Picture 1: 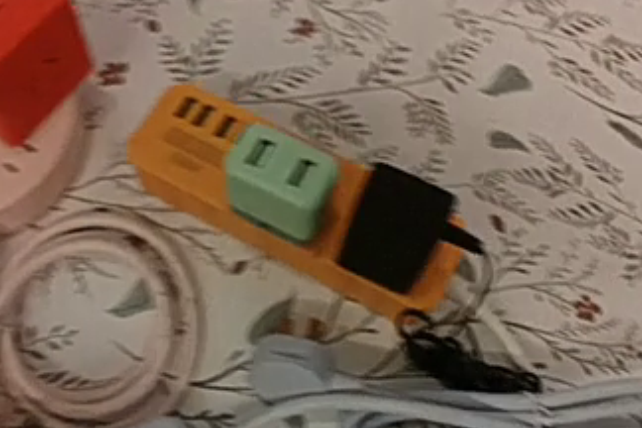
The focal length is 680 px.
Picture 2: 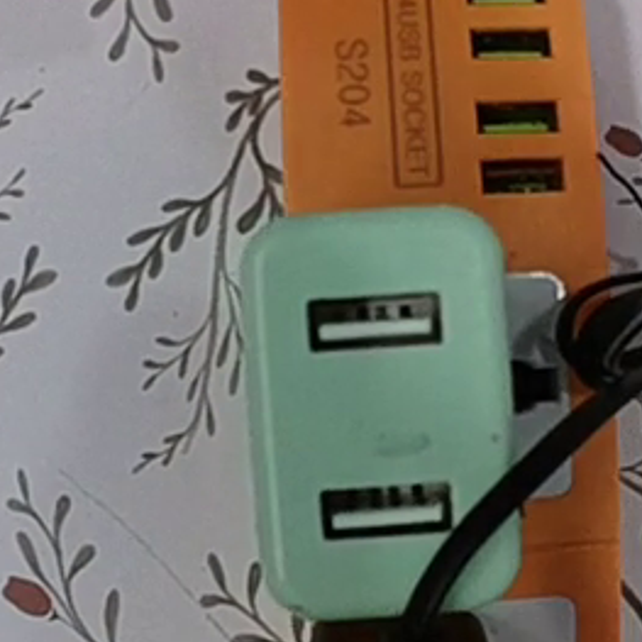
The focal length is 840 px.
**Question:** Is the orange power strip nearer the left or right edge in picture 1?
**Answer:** left

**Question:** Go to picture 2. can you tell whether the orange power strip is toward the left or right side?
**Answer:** right

